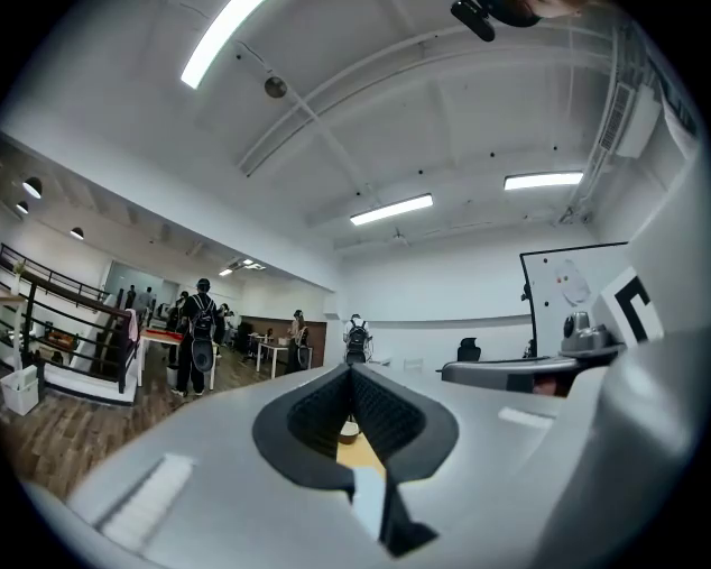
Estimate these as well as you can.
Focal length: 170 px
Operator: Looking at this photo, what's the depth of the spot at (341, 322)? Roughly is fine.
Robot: 14 feet
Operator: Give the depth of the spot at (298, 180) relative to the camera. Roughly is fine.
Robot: 9 feet
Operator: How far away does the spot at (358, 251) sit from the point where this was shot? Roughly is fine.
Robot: 15 feet
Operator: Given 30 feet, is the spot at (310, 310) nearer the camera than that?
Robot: yes
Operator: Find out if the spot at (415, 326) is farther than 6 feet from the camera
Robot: yes
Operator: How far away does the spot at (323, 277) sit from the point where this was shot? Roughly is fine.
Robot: 13 feet
